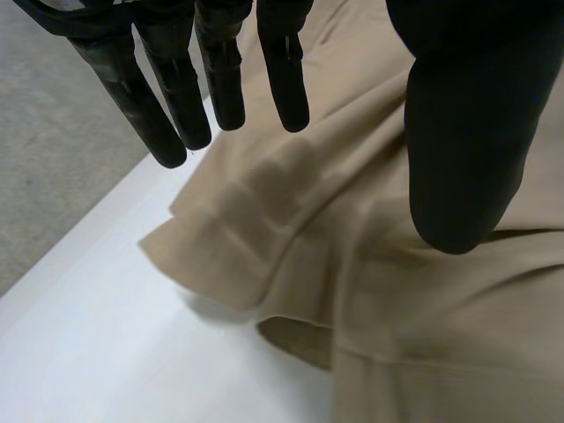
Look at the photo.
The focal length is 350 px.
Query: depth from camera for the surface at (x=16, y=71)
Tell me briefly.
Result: Looks like 57.5 centimeters.
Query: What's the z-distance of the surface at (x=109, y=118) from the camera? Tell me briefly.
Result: The surface at (x=109, y=118) sits about 69.8 centimeters away.
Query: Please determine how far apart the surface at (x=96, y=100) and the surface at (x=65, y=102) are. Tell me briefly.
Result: Looks like 5.5 centimeters.
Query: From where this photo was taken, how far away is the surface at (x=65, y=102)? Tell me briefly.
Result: I'd estimate 63.8 centimeters.
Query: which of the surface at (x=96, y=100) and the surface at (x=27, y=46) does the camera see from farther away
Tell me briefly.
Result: The farther one is the surface at (x=96, y=100).
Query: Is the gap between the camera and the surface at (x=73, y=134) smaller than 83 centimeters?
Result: yes
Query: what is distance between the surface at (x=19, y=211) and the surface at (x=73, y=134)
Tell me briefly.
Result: ~17.2 centimeters
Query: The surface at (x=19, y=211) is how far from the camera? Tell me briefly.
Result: The camera is 62.5 centimeters from the surface at (x=19, y=211).
